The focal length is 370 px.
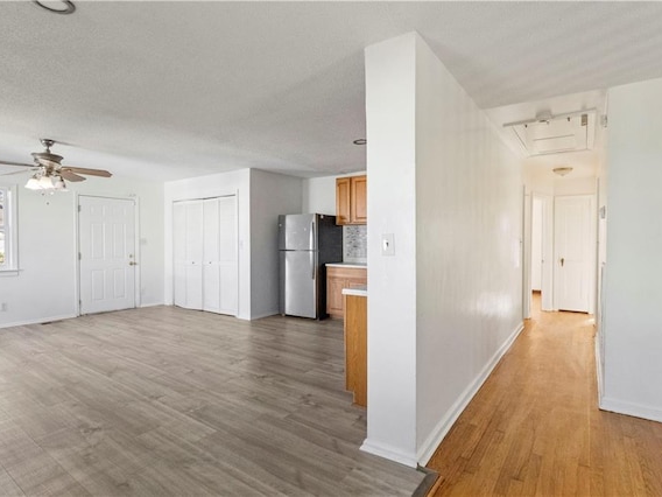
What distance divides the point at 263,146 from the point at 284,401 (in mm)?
2860

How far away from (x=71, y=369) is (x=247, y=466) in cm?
254

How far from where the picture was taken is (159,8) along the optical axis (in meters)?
1.75

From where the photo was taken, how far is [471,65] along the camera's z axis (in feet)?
7.83

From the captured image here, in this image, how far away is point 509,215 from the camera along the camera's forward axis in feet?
14.5

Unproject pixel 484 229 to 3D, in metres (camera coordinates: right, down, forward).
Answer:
(1.36, -0.17, 3.36)

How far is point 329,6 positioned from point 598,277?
424cm

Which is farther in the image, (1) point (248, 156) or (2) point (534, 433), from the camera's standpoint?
(1) point (248, 156)

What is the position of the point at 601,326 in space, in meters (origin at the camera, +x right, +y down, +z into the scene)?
(2.39, 0.68, 3.36)

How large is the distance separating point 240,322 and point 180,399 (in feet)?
8.97

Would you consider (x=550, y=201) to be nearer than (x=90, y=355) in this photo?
No

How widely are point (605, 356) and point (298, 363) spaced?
8.42ft

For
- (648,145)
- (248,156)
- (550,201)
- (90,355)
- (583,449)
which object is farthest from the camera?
(550,201)

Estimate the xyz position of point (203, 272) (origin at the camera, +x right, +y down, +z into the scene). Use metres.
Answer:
(-2.25, 0.42, 6.55)

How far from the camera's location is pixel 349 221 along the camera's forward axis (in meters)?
6.08

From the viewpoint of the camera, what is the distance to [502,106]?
3.16 m

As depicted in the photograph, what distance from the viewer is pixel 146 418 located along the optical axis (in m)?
2.60

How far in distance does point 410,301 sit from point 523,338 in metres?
3.49

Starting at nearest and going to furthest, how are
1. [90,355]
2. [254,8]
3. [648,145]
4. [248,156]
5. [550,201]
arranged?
[254,8] < [648,145] < [90,355] < [248,156] < [550,201]

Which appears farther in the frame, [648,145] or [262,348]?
[262,348]

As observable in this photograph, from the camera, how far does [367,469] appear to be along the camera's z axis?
2024 mm

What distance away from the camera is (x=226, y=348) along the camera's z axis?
4.28 m

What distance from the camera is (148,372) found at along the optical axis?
3486 mm
